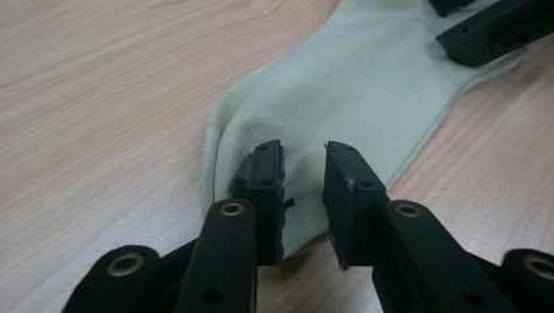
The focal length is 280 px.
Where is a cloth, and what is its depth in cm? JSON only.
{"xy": [362, 89], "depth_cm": 11.8}
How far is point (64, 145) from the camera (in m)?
0.12
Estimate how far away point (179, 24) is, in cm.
15.8
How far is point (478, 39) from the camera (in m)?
0.11
